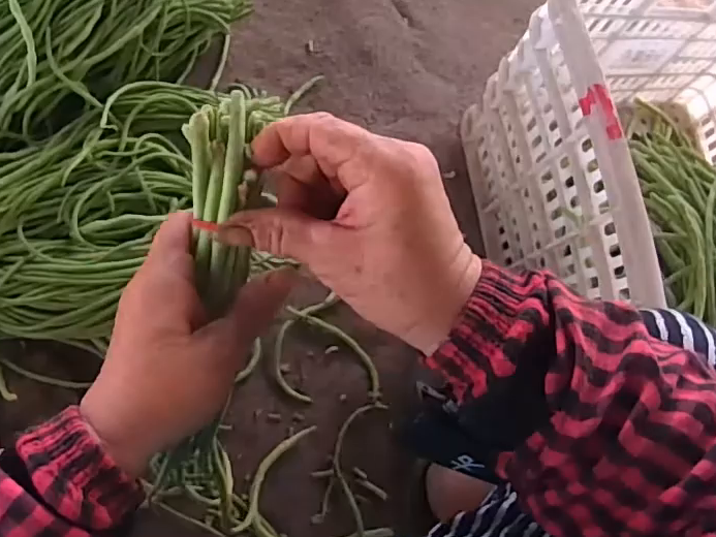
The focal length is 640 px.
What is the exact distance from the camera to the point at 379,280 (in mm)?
263

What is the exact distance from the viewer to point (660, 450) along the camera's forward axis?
0.26 m

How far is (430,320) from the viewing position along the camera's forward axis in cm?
26.9

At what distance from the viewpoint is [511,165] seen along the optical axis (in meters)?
0.68

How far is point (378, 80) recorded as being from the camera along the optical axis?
0.82 meters

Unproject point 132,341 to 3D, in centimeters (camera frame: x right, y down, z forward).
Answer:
(-9.6, 3.2, 25.9)

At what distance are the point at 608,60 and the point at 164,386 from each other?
26.04 inches

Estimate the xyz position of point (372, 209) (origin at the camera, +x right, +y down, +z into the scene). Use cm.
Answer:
(0.6, -2.4, 25.8)

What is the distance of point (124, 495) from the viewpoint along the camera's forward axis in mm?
249

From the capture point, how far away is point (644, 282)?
0.47 meters

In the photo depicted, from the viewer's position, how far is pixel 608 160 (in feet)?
1.60

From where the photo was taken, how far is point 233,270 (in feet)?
0.96

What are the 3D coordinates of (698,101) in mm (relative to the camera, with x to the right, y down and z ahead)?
(523, -234, 837)
